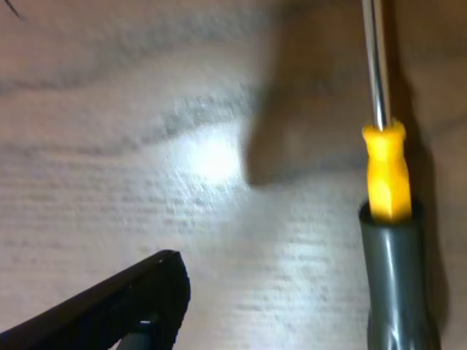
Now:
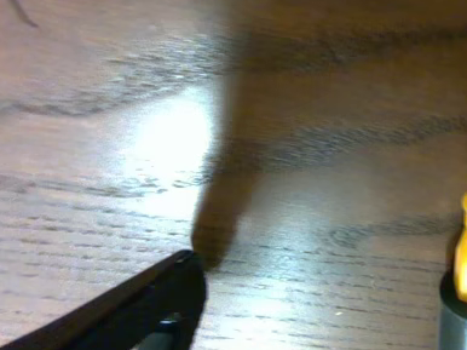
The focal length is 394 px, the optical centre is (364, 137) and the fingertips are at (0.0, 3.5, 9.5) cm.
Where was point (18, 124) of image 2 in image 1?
[18, 99]
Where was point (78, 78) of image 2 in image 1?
[62, 58]
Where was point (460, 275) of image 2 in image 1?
[370, 197]
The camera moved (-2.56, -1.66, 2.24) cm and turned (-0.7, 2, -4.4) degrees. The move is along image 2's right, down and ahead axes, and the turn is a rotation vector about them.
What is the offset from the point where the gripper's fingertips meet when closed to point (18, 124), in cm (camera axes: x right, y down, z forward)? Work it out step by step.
In image 1: (18, 99)
Lens distortion: small
Corrected for the turn = (18, 99) rotated by (0.7, -2, 4.4) degrees = (-3, 65)
Parallax in y = 65 − 124 = -59 px
Pixels from centre = 65 − 137 = -72 px
Depth = (focal length × move down − pixels from centre × move ahead) / parallax = (394 × (-1.66) − (-72) × 2.24) / (-59) = (-654.04 − (-161.28)) / (-59) = -492.76 / (-59) = 8.4 cm
Right of the camera = (x − centre x) × depth / focal length = (18 − 364) × 8.4 / 394 = -7.4 cm
Down from the camera = (y − centre y) × depth / focal length = (124 − 137) × 8.4 / 394 = -0.3 cm
From the fingertips = (right, down, depth) − fingertips = (-7.4, -0.3, 8.4) − (0.0, 3.5, 9.5) = (-7.4, -3.8, -1.1) cm
Would closing now pinch that exact spot? no
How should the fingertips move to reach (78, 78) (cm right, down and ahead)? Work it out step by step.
In image 1: (62, 58)
Lens distortion: small
Corrected for the turn = (62, 58) rotated by (0.7, -2, 4.4) degrees = (46, 26)
Parallax in y = 26 − 78 = -52 px
Pixels from centre = 26 − 137 = -111 px
Depth = (focal length × move down − pixels from centre × move ahead) / parallax = (394 × (-1.66) − (-111) × 2.24) / (-52) = (-654.04 − (-248.64)) / (-52) = -405.4 / (-52) = 7.8 cm
Right of the camera = (x − centre x) × depth / focal length = (78 − 364) × 7.8 / 394 = -5.7 cm
Down from the camera = (y − centre y) × depth / focal length = (78 − 137) × 7.8 / 394 = -1.2 cm
From the fingertips = (right, down, depth) − fingertips = (-5.7, -1.2, 7.8) − (0.0, 3.5, 9.5) = (-5.7, -4.7, -1.7) cm
Would closing now pinch that exact spot? no
